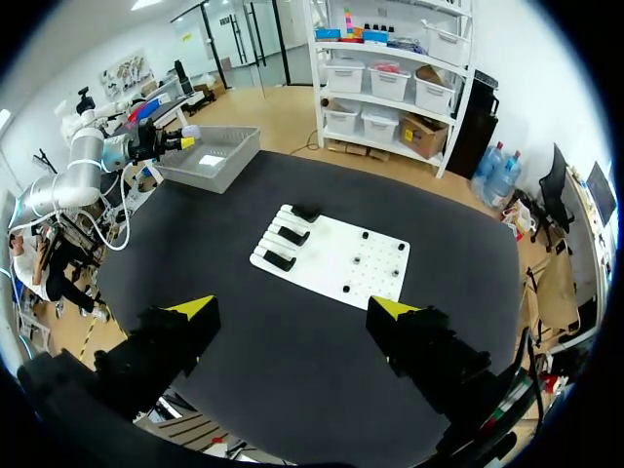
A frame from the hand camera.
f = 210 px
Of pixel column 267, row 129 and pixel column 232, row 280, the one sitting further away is pixel column 267, row 129.
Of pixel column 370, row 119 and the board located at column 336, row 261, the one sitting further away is pixel column 370, row 119.
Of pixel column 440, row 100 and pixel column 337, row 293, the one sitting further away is pixel column 440, row 100.
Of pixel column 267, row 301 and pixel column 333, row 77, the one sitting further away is pixel column 333, row 77.
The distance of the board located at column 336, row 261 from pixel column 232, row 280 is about 20.9 cm.
